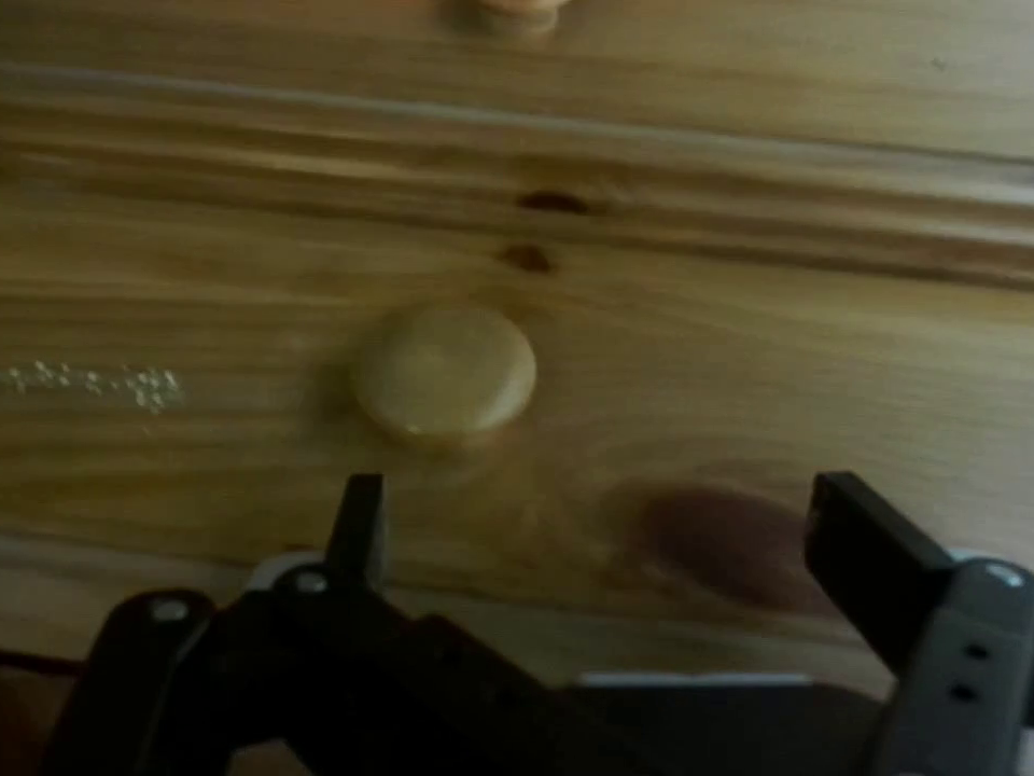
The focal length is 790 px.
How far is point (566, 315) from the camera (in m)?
0.23
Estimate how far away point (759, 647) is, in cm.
16.6
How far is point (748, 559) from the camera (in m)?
0.18
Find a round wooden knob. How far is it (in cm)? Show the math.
Pixel: (446, 371)
Endpoints: (348, 377), (536, 377)
Apparent size = 536 - 348 = 188 px
Actual size ≈ 4.6 cm
Distance from the camera = focal length * actual size / apparent size = 790 * 4.6 / 188 = 19.3 cm
